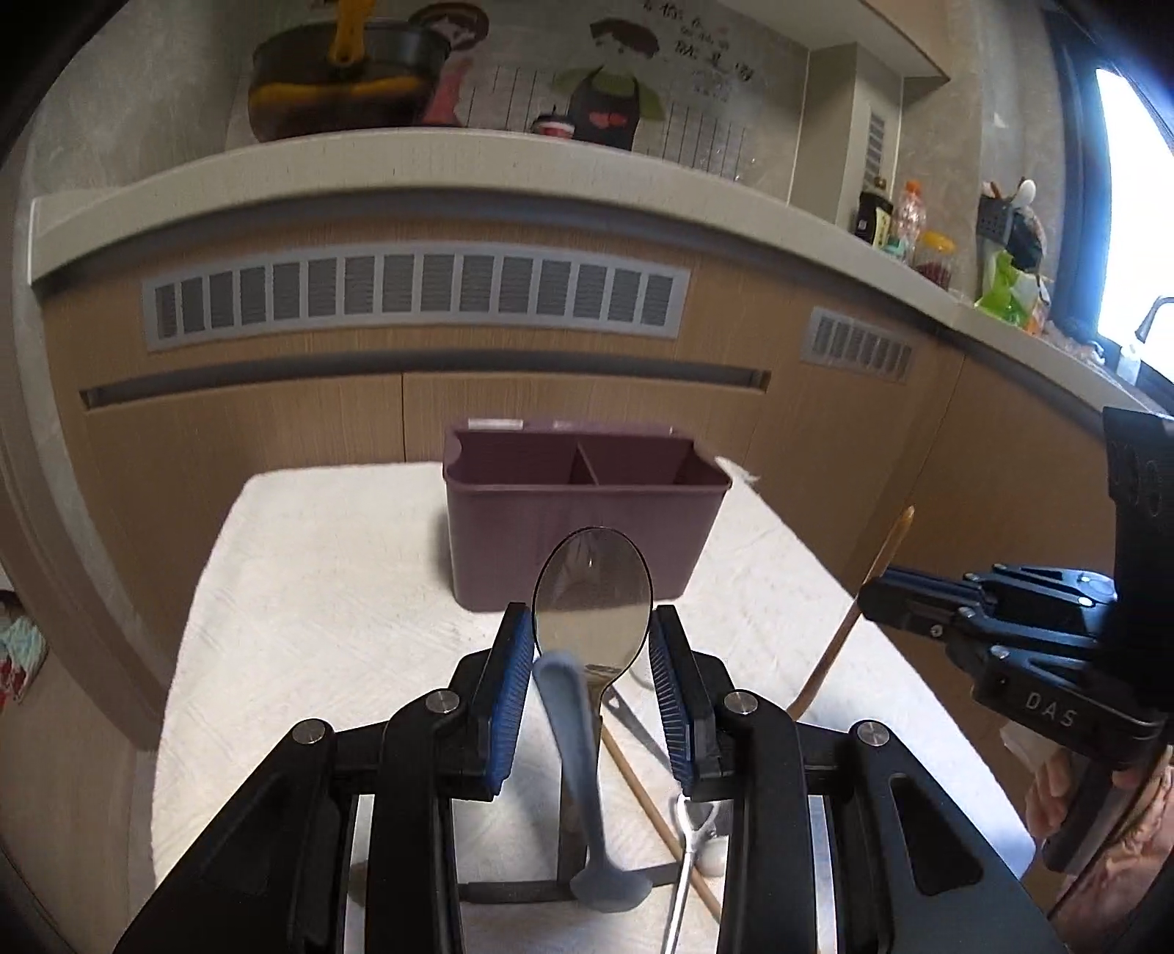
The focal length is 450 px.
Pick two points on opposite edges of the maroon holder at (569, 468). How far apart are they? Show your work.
Actual size ≈ 17.6 cm
Edges: (448, 516), (715, 516)
Size in pixels = 715 - 448 = 267 px
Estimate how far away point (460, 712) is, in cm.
7.6
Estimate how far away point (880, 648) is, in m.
0.32
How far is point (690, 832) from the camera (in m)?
0.19
